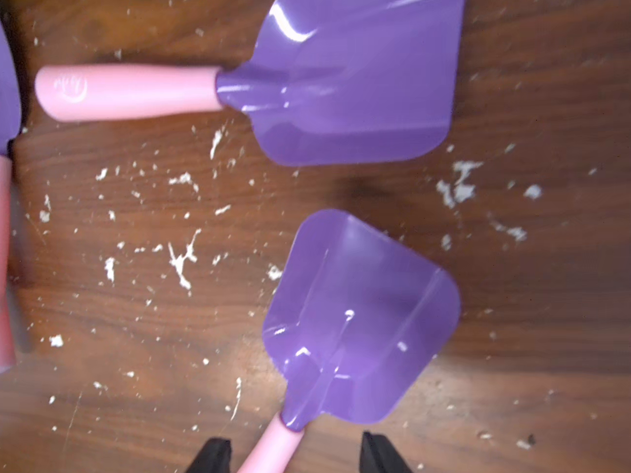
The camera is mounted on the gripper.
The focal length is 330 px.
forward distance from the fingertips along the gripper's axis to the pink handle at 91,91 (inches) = 5.2
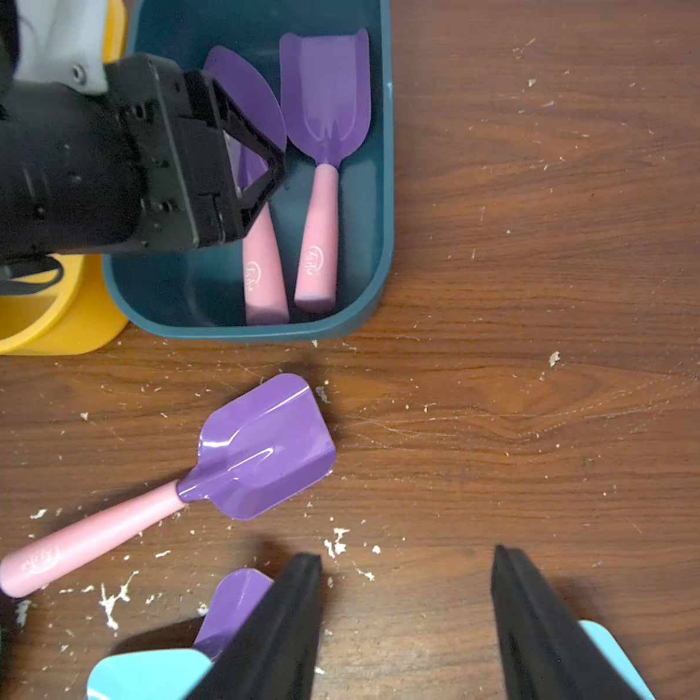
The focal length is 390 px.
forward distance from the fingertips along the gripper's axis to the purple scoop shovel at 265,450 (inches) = 5.3
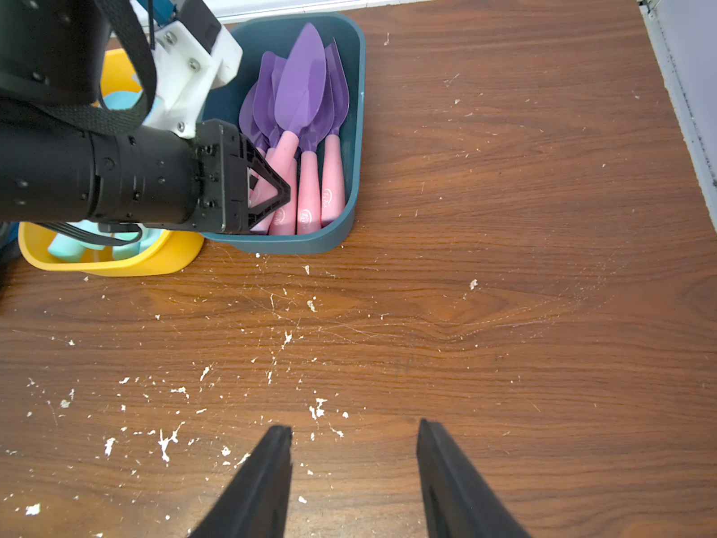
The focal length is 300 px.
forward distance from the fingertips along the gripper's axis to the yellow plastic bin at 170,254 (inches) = 8.0
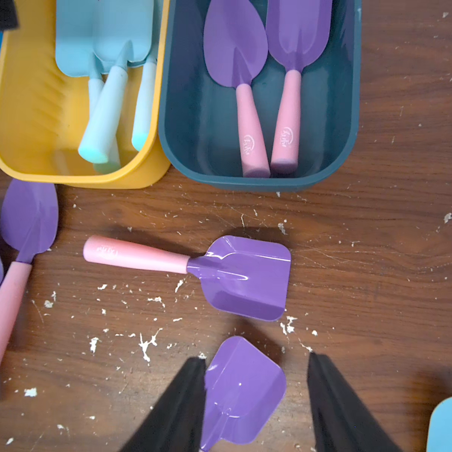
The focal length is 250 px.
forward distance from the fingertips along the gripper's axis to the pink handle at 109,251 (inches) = 6.1
